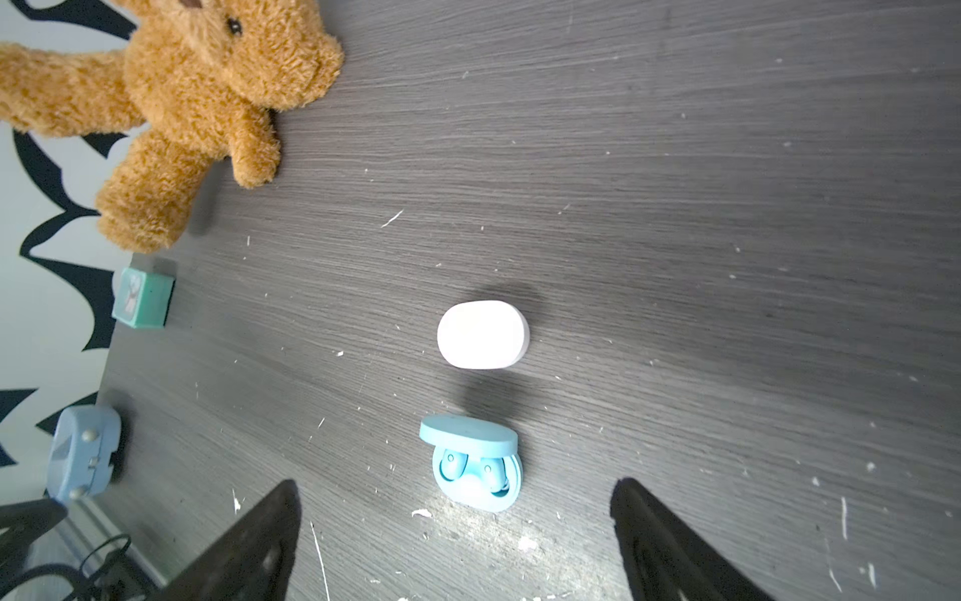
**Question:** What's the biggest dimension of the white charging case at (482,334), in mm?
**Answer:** 62

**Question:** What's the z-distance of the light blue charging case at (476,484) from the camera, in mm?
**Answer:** 202

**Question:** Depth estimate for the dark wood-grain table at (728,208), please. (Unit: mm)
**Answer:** 189

